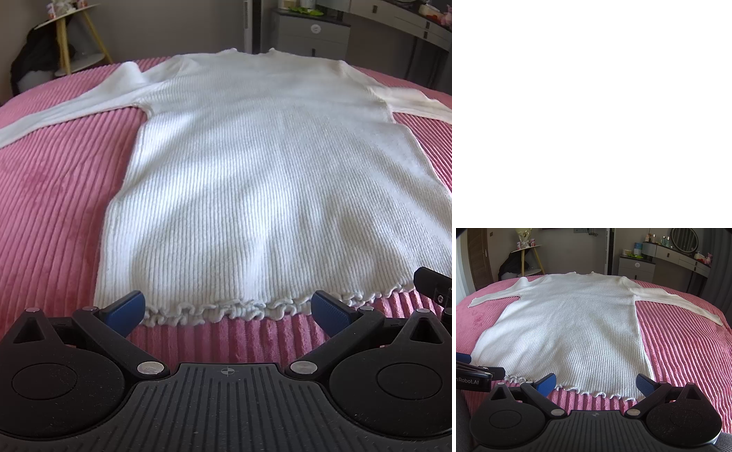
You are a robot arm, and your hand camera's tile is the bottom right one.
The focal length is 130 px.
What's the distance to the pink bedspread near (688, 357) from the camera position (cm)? 23.6 cm
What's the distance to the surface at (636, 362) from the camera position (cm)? 21.7 cm
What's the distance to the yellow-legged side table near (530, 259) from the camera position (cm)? 157.3 cm
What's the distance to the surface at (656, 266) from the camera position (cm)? 141.5 cm
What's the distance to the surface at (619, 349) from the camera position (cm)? 24.1 cm
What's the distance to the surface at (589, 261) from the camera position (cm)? 161.1 cm
